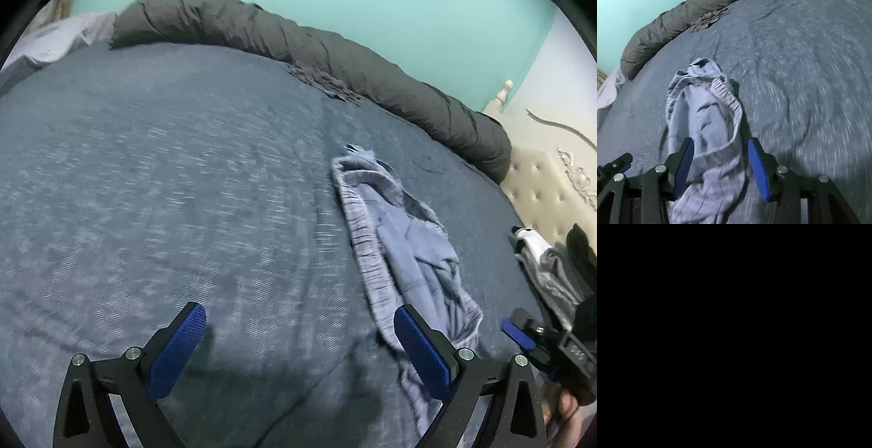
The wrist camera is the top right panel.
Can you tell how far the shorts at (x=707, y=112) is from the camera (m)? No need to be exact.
0.20 m
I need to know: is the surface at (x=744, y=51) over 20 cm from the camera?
yes
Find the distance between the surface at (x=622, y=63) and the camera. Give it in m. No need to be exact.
0.80 m
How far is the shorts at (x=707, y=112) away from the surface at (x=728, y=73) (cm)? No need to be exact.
11 cm
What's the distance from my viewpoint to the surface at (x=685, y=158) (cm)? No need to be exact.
9 cm
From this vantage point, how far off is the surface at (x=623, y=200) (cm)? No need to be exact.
4 cm
